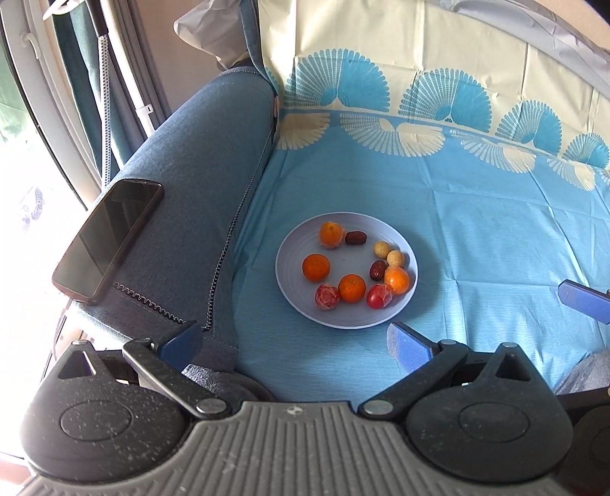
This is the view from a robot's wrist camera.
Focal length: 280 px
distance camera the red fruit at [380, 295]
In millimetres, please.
344 millimetres
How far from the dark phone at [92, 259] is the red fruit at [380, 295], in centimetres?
33.3 centimetres
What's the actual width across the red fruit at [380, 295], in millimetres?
34 millimetres
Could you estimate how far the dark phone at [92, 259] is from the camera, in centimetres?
23.2 centimetres
